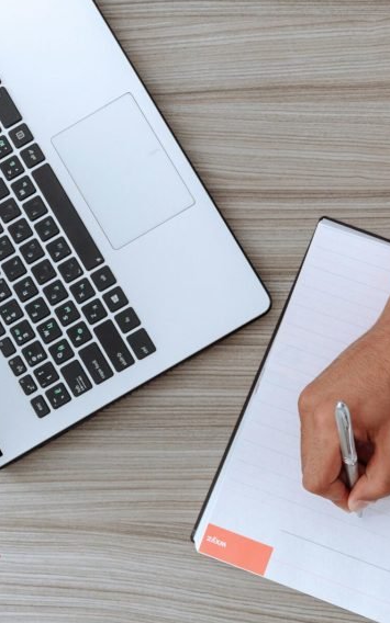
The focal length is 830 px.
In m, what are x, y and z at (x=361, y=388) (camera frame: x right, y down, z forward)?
(0.14, 0.06, 0.68)

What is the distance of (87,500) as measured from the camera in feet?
2.45

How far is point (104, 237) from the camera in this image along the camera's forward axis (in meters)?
0.74

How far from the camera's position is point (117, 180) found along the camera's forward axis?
0.75 metres

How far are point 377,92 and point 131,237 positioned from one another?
25cm

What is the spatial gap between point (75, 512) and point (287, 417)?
21cm

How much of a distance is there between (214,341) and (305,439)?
0.39 feet

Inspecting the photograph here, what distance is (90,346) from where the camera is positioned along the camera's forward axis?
0.72 metres

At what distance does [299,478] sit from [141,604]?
185mm

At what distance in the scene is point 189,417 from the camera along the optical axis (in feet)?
2.43

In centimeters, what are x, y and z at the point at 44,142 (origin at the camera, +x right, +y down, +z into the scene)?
(-14, -15, 76)

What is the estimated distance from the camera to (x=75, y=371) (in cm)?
72

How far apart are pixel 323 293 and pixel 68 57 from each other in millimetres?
316

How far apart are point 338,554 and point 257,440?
0.39ft

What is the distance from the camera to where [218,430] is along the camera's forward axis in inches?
29.1

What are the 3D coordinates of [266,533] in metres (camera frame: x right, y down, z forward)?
(0.06, 0.19, 0.70)

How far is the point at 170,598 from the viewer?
73cm

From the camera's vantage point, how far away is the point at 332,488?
66 centimetres
